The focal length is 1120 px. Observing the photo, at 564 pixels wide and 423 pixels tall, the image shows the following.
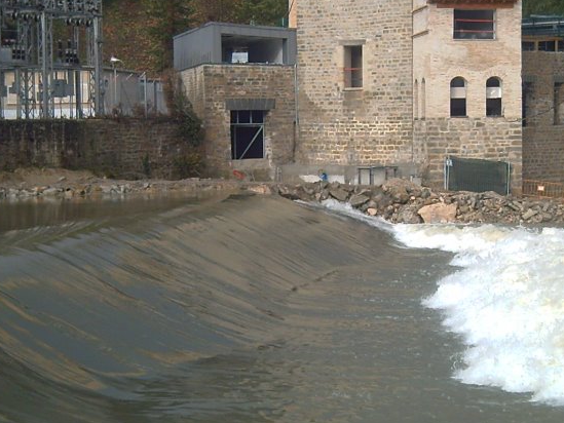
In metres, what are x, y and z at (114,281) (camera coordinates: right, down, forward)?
(-2.80, 1.18, 18.93)

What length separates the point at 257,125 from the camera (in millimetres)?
43920

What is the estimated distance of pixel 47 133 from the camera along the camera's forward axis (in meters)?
38.3

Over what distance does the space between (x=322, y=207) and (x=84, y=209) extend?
7764mm

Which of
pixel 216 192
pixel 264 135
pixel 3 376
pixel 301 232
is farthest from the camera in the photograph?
pixel 264 135

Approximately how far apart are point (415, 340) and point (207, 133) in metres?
25.3

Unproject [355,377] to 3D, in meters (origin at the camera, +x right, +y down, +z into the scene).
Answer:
(1.03, 2.31, 15.67)

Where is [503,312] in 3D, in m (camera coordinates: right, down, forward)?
(3.80, 1.73, 19.18)

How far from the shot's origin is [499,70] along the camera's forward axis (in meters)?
41.6

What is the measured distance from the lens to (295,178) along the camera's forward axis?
43461 millimetres

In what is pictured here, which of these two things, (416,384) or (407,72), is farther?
(407,72)

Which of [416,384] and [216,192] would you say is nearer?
[416,384]

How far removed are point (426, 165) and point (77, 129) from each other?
1271 centimetres

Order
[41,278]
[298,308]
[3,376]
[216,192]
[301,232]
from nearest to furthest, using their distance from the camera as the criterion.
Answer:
[3,376]
[41,278]
[298,308]
[301,232]
[216,192]

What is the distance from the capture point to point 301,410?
14.1 metres

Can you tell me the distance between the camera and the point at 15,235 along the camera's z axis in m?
22.5

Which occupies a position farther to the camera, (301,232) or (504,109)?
(504,109)

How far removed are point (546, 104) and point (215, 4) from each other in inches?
807

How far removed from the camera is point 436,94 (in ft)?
135

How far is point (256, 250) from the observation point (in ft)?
82.4

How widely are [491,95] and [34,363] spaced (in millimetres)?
30288

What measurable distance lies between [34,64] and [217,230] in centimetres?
1967

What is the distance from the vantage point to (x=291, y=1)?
49473mm
